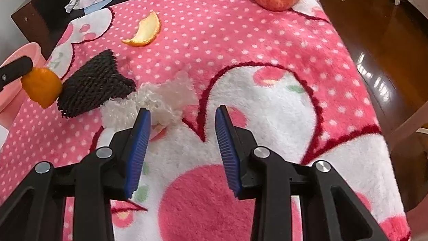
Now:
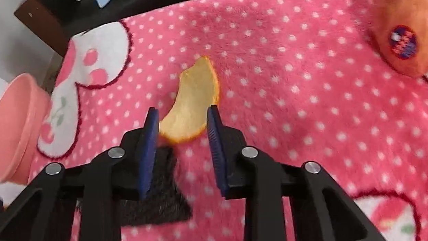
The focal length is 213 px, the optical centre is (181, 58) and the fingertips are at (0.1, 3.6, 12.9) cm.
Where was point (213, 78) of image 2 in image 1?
[157, 21]
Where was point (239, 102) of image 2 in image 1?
[170, 32]
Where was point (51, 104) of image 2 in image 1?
[51, 57]
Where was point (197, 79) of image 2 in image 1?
[148, 22]
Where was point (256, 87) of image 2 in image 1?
[179, 24]
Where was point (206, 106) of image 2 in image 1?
[151, 32]
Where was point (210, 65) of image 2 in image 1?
[156, 16]
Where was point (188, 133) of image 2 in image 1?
[138, 42]
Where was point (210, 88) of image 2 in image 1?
[154, 25]
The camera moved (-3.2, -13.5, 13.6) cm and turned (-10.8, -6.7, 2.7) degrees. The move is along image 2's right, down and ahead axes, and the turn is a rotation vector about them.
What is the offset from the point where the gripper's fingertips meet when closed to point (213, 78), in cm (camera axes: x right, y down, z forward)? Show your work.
Match in image 1: (157, 21)
Lens distortion: small
Without the rotation = (157, 21) rotated by (10.8, 6.7, -2.7) degrees = (179, -21)
Shift in y = -21 − 78 = -99 px
Pixels from centre = -21 − 58 = -79 px
Depth = (focal length × move down − pixels from centre × move ahead) / shift = (213 × (-13.5) − (-79) × 13.6) / (-99) = (-2875.5 − (-1074.4)) / (-99) = -1801.1 / (-99) = 18.2 cm
Right of the camera = (x − centre x) × depth / focal length = (213 − 181) × 18.2 / 213 = 2.7 cm
Down from the camera = (y − centre y) × depth / focal length = (78 − 58) × 18.2 / 213 = 1.7 cm
Offset = (right, down, depth) − fingertips = (2.7, 1.7, 18.2) − (0.1, 3.6, 12.9) = (2.6, -1.9, 5.3) cm
Between the fingers? no
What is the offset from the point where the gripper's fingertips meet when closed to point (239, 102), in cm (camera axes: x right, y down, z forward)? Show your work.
Match in image 1: (170, 32)
Lens distortion: small
Without the rotation = (170, 32) rotated by (10.8, 6.7, -2.7) degrees = (193, -10)
Shift in y = -10 − 102 = -112 px
Pixels from centre = -10 − 58 = -68 px
Depth = (focal length × move down − pixels from centre × move ahead) / shift = (213 × (-13.5) − (-68) × 13.6) / (-112) = (-2875.5 − (-924.8)) / (-112) = -1950.7 / (-112) = 17.4 cm
Right of the camera ≈ 5.0 cm
Down from the camera ≈ 3.8 cm
Offset = (right, down, depth) − fingertips = (5.0, 3.8, 17.4) − (0.1, 3.6, 12.9) = (4.9, 0.2, 4.5) cm
Between the fingers? no
